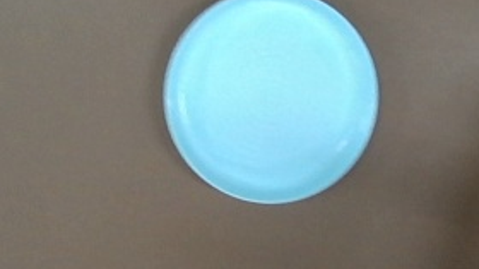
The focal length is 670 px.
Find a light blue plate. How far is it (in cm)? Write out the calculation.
Pixel: (272, 76)
Opposite edges: (165, 95), (377, 95)
Span in pixels = 377 - 165 = 212 px
Real span ≈ 18.7 cm
Distance from the camera = focal length × real span / span in pixels = 670 × 18.7 / 212 = 59.1 cm
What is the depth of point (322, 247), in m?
0.647
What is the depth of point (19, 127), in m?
0.564
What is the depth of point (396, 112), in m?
0.622
